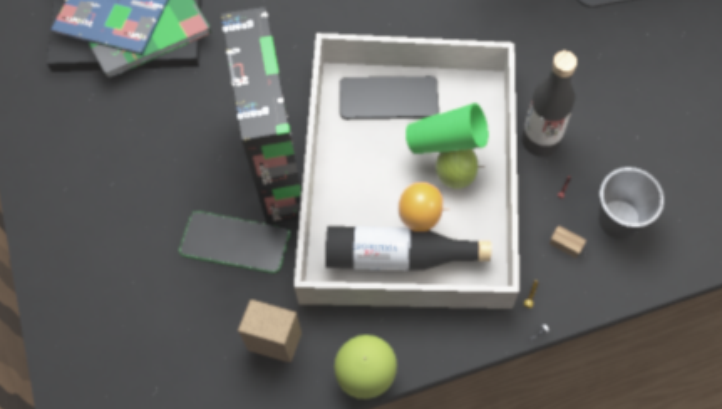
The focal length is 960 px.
Looking at the box @ [262, 113] and point [511, 372], the one further back is point [511, 372].
The z-distance from the camera to the cup @ [629, 201] is 1.41 m.
Measured from the camera, the farther of point [500, 376] and the bottle @ [550, 108] is point [500, 376].
The estimated depth of point [401, 24] from the camera is 1.56 m.
